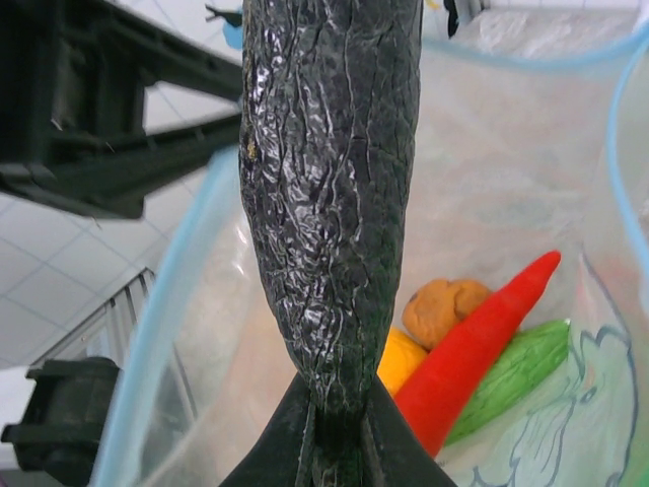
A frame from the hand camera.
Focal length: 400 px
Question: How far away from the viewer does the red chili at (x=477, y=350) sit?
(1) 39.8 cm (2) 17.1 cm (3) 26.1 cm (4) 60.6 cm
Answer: 3

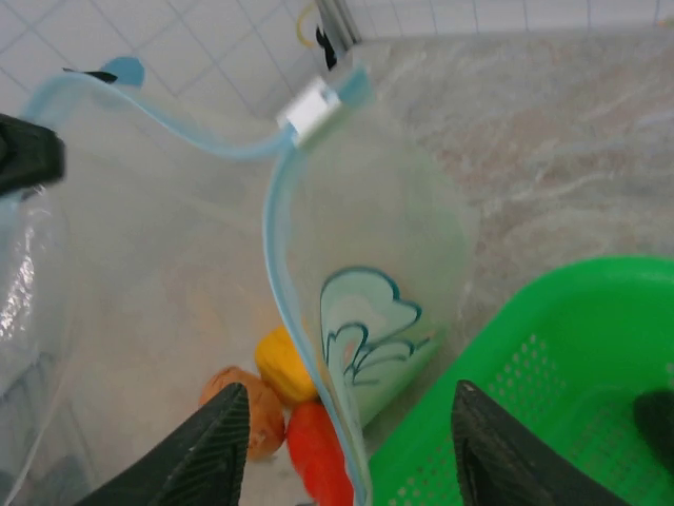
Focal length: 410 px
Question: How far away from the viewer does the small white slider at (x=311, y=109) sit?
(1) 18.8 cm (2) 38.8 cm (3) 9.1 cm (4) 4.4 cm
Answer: 3

